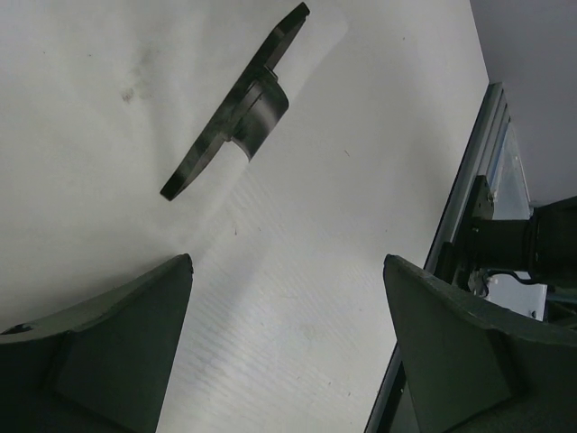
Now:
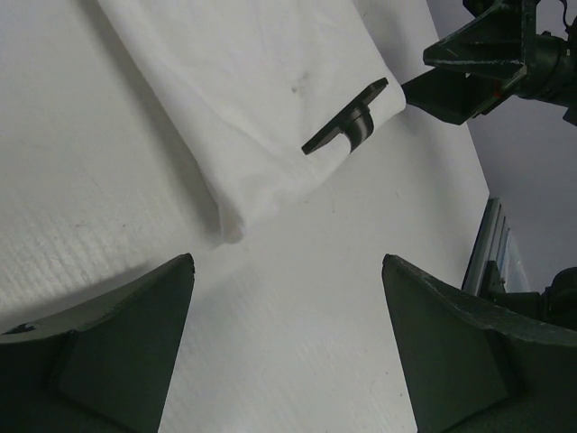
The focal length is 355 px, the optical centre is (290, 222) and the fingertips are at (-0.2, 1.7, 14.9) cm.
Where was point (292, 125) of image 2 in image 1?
[137, 160]
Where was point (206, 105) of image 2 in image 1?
out of view
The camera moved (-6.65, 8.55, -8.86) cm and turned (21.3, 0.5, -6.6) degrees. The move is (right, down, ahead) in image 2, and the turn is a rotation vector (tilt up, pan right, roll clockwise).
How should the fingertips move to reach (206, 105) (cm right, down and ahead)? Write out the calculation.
Match in image 1: out of view, so can't triangulate
Estimated depth ≈ 17.6 cm
Right of the camera = (x - centre x) * depth / focal length = (206 - 290) * 17.6 / 355 = -4.2 cm
Down from the camera = (y - centre y) * depth / focal length = (105 - 222) * 17.6 / 355 = -5.8 cm
From the fingertips = (right, down, depth) - fingertips = (-4.2, -5.8, 17.6) - (-0.2, 1.7, 14.9) = (-4.0, -7.5, 2.7) cm
Between the fingers? no
